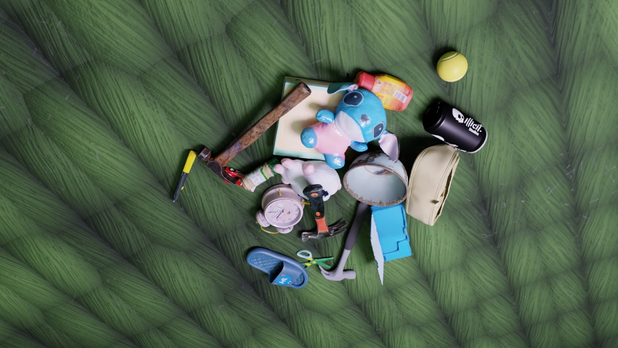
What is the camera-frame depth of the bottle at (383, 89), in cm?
101.3
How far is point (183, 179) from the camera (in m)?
1.118
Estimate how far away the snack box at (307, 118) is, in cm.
104.7
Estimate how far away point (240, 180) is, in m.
1.133
